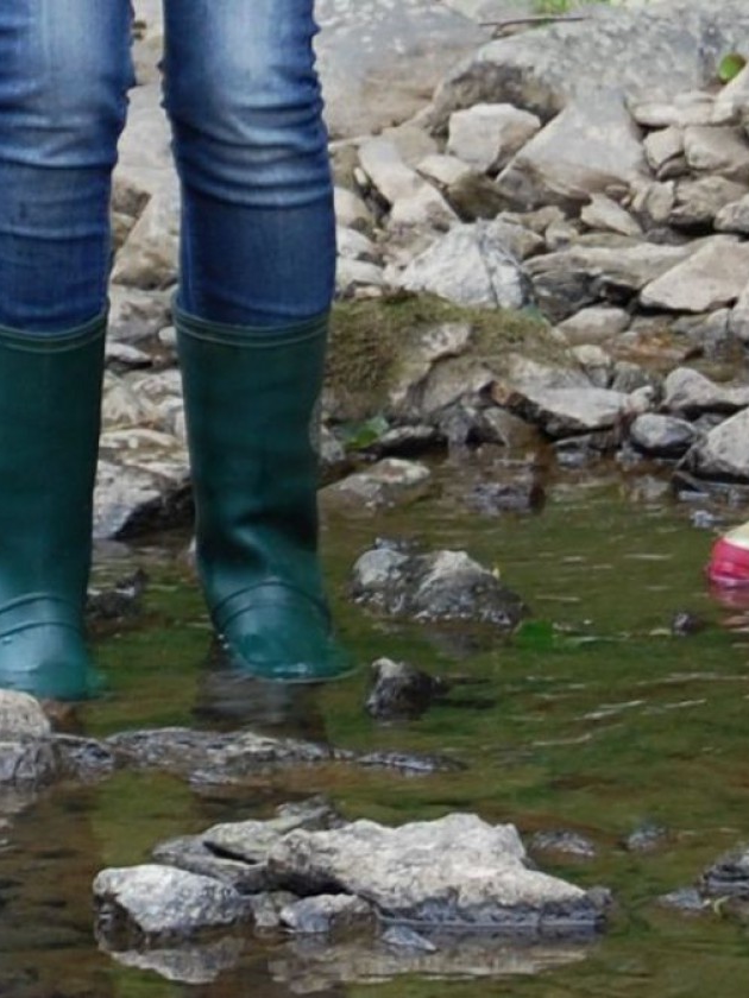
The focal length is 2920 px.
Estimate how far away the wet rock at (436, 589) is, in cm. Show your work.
Edges: (350, 581), (524, 605)
Physical size ≈ 26.2 cm
Size in the image = √((524 − 350)² + (605 − 581)²) = 176 px
Depth = focal length × physical size / size in the image = 2920 × 26.2 / 176 = 434.7 cm
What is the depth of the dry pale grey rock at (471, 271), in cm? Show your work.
Edges: (398, 275), (529, 285)
Physical size ≈ 34.8 cm
Size in the image = √((529 − 398)² + (285 − 275)²) = 131 px
Depth = focal length × physical size / size in the image = 2920 × 34.8 / 131 = 775.7 cm
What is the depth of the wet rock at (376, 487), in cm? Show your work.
Edges: (321, 497), (430, 469)
Physical size ≈ 21.8 cm
Size in the image = √((430 − 321)² + (497 − 469)²) = 113 px
Depth = focal length × physical size / size in the image = 2920 × 21.8 / 113 = 563.3 cm
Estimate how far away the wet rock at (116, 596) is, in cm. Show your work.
Edges: (87, 592), (144, 592)
Physical size ≈ 8.5 cm
Size in the image = 144 − 87 = 57 px
Depth = focal length × physical size / size in the image = 2920 × 8.5 / 57 = 435.4 cm
